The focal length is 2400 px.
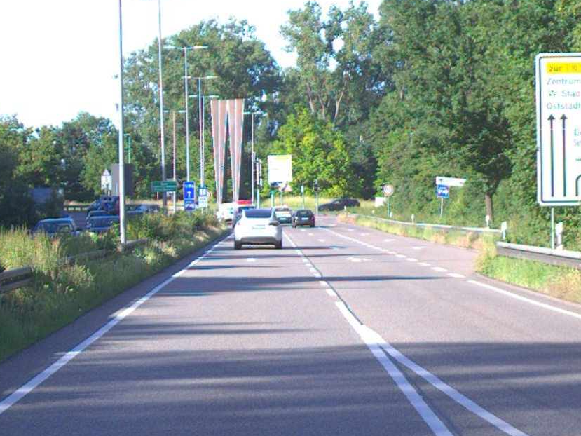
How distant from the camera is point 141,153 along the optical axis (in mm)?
66991

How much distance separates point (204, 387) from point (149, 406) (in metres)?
2.44

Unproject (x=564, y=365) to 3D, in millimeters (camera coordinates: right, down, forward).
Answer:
(2836, 1518, 24843)

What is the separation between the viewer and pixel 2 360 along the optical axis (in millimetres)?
24151

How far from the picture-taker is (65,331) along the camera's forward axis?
3069 centimetres

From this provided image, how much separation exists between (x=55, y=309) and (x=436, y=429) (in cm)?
1600

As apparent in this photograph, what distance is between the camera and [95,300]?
37.2 meters

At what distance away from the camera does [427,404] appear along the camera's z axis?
1995 centimetres

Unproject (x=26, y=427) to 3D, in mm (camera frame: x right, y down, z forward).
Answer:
(-1955, 1540, 17783)

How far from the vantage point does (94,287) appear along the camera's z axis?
38693 mm

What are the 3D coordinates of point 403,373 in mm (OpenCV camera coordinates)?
(1122, 1531, 23861)

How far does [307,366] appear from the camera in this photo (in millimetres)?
24337

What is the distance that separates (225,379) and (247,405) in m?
3.16

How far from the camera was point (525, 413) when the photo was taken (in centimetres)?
1901

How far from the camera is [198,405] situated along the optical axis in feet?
63.8
